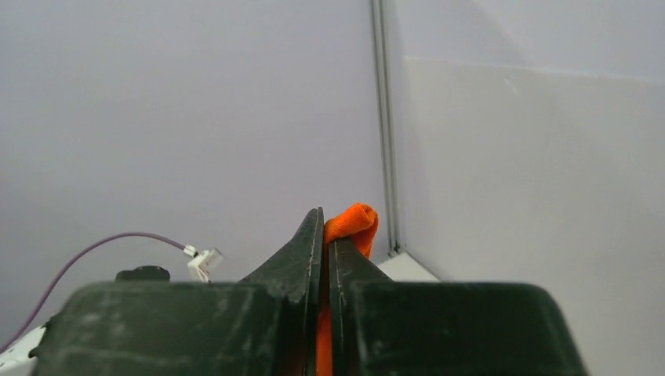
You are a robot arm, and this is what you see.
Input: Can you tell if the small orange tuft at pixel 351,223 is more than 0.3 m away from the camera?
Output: no
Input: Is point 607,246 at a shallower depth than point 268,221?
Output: yes
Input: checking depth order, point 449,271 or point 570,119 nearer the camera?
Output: Point 570,119, it seems.
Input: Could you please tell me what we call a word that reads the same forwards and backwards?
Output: It is called a palindrome.
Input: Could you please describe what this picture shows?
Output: Two dark gripper fingers hold a piece of orange fabric in front of plain pale walls, with a purple cable and a white connector off to the left.
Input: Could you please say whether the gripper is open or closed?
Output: Closed on orange fabric
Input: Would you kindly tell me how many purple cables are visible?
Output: There is one purple cable.
